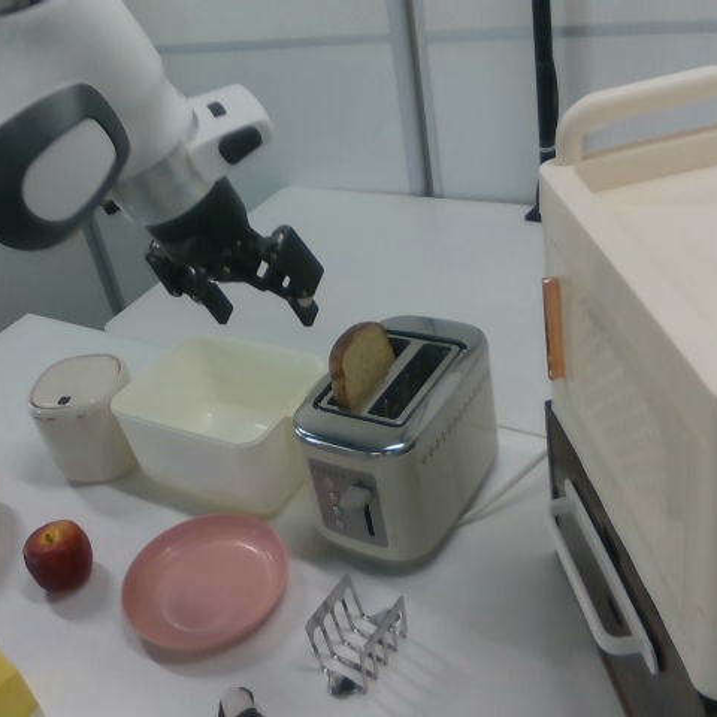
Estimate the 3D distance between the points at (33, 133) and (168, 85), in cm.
12.1
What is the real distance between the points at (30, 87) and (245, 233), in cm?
21.5
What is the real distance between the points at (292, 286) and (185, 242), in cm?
10.4
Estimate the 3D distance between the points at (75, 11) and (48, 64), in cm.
3.6
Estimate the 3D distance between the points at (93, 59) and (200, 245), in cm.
17.2
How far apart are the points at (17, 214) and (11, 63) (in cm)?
9.2
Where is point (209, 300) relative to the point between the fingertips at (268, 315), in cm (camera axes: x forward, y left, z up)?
0.0, 5.2, 1.3
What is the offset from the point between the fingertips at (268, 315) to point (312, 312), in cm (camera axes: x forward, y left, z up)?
-4.5, -3.7, 0.0
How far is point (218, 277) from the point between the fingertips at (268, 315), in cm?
7.1
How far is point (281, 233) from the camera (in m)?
0.709
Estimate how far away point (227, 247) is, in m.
0.705
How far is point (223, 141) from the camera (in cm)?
65.0
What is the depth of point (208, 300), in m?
0.811
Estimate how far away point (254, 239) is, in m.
0.726
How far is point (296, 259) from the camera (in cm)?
71.8
